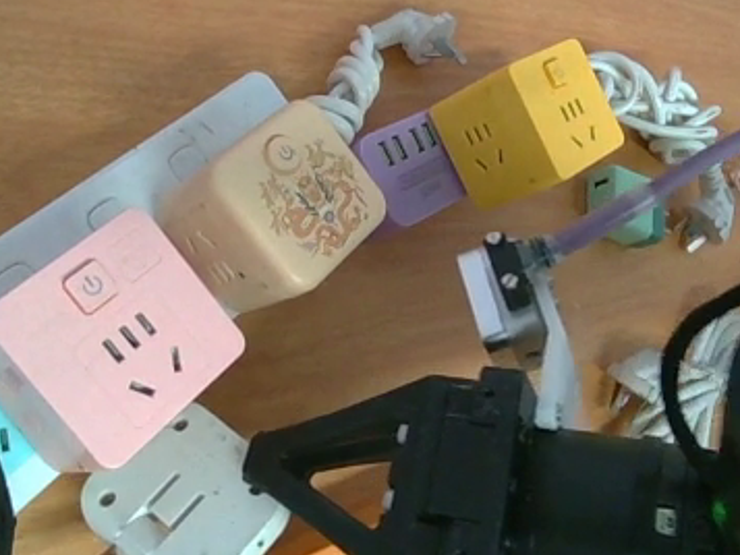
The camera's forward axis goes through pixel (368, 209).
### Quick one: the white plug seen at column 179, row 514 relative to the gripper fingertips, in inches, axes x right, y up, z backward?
(-2.6, -2.8, -7.2)

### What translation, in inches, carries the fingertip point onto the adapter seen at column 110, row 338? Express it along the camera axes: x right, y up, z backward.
(-3.0, -0.2, -5.6)

